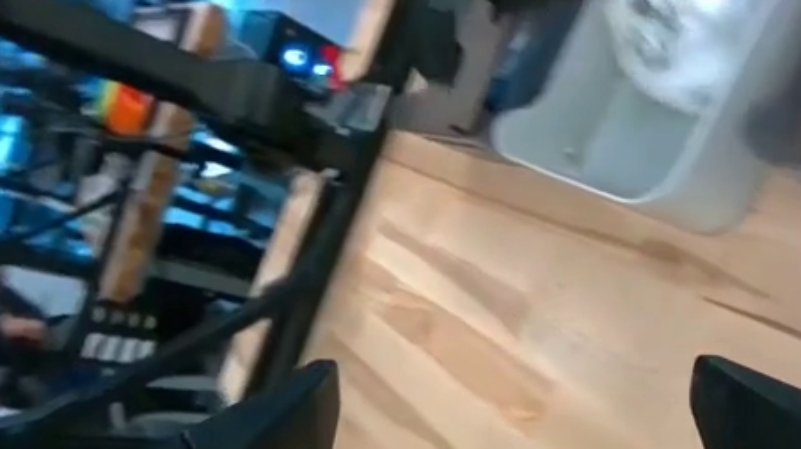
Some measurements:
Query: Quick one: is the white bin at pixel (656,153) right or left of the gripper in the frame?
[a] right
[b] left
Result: [a]
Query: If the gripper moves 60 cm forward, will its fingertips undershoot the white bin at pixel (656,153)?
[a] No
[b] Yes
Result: [a]
